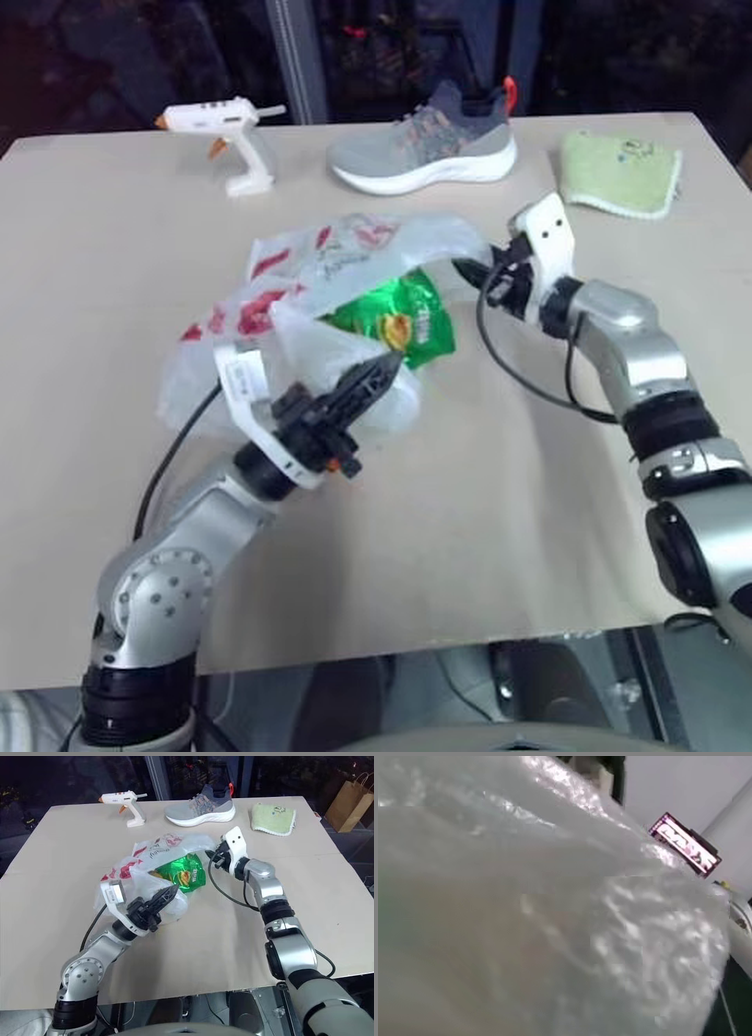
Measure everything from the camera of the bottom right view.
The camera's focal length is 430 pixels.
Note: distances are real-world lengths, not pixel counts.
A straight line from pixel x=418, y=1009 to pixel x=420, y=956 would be 0.007 metres long.
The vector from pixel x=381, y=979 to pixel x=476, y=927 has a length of 0.013 metres.
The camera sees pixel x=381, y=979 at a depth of 0.054 metres.
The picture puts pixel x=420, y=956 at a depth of 0.056 metres.
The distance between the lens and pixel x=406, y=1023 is 0.052 metres.
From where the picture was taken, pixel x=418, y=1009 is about 0.053 metres away.
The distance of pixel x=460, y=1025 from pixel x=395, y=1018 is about 0.007 metres.
